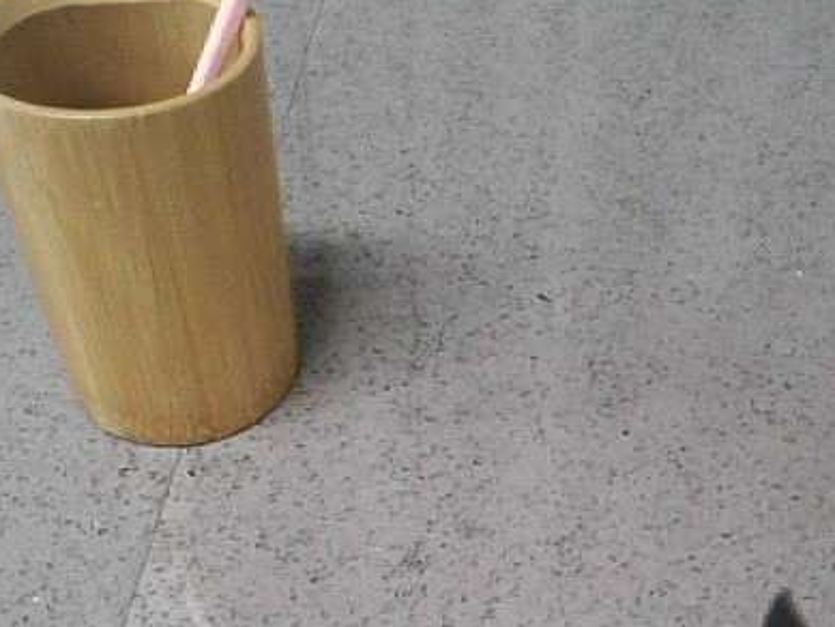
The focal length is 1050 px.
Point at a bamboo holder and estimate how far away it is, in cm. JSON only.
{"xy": [142, 202], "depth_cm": 28.8}
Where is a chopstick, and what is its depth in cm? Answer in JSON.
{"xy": [232, 16], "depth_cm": 29.9}
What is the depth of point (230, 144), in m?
0.292
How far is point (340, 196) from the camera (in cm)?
45.9
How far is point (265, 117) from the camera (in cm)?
30.6
